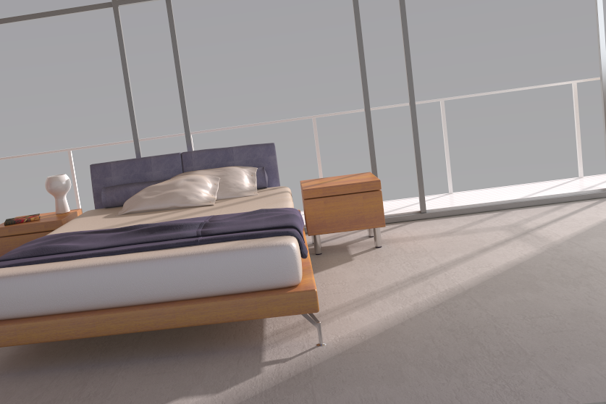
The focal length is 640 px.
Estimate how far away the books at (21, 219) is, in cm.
560.3
